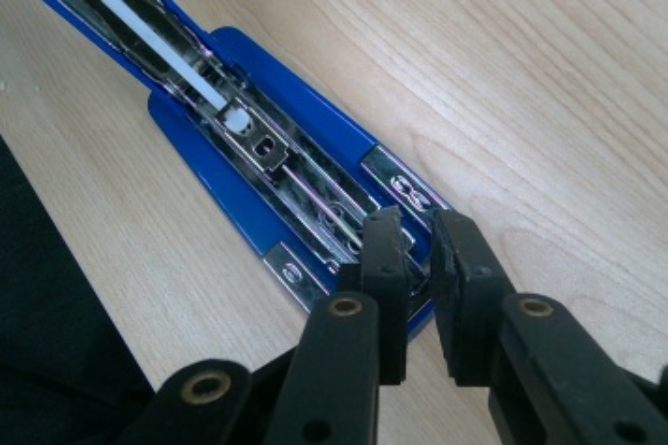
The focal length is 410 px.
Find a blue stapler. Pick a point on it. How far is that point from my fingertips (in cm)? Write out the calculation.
Where the fingertips would meet: pixel (414, 247), depth ≈ 11.2 cm
Blue stapler: pixel (294, 169), depth ≈ 13.8 cm
Ahead = object depth - fingertip depth = 13.8 - 11.2 = 2.6 cm
Right of the fingertips ≈ -3.9 cm
Down from the fingertips ≈ -2.5 cm
Total distance = √(ahead² + right² + down²) = √(2.6² + (-3.9)² + (-2.5)²) = 5.3 cm
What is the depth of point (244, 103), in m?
0.138
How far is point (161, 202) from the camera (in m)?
0.156
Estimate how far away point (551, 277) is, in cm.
13.0
